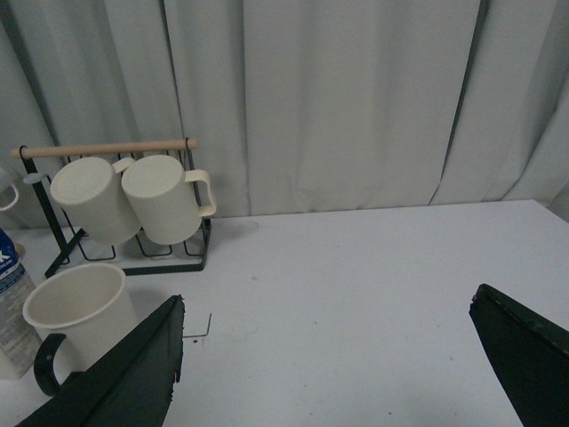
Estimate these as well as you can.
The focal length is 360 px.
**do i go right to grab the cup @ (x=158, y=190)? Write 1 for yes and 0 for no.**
0

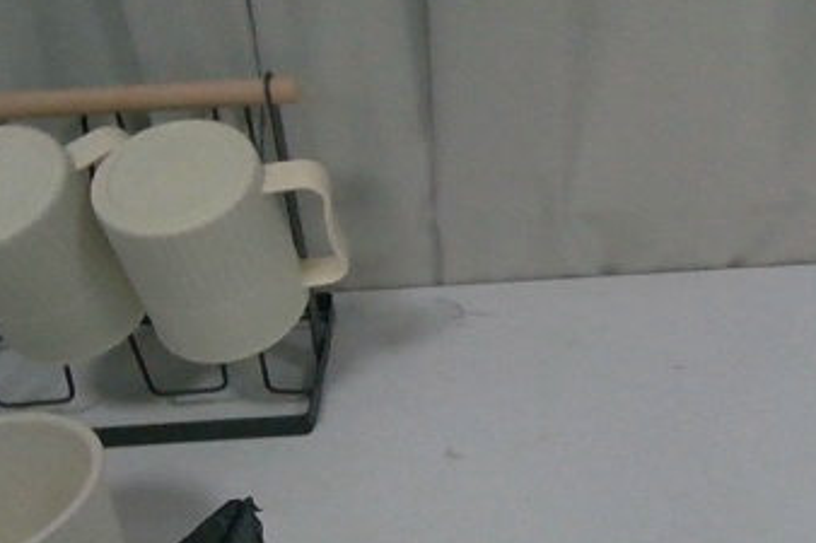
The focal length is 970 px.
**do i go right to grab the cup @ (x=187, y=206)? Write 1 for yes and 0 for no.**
0

